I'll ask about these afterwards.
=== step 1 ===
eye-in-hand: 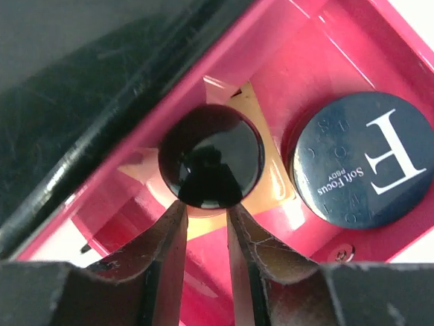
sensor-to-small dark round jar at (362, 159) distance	6 inches
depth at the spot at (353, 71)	6 inches
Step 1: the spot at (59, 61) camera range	3 inches
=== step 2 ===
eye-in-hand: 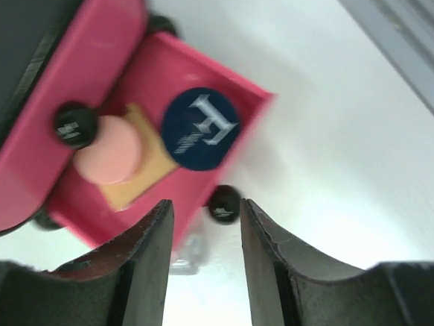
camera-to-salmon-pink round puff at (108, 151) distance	10 inches
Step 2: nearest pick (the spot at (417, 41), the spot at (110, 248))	the spot at (110, 248)
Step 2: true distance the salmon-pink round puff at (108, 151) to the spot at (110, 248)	7 inches
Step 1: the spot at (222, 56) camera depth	3 inches
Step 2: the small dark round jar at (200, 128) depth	9 inches
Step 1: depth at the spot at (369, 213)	6 inches
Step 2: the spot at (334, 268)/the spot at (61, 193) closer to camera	the spot at (334, 268)
